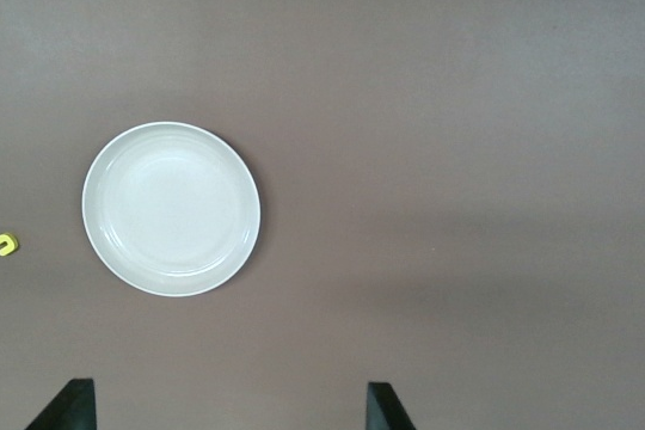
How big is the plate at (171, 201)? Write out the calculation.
Real size ≈ 19.8 cm
Opposite edges: (83, 209), (259, 209)
Apparent size = 259 - 83 = 176 px
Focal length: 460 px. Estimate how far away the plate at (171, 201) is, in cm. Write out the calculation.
Depth = focal length * real size / apparent size = 460 * 19.8 / 176 = 51.8 cm
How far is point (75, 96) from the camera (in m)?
0.511
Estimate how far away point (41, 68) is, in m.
0.505
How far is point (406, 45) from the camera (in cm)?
48.8
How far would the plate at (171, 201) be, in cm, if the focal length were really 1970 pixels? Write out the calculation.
Depth = focal length * real size / apparent size = 1970 * 19.8 / 176 = 221.6 cm
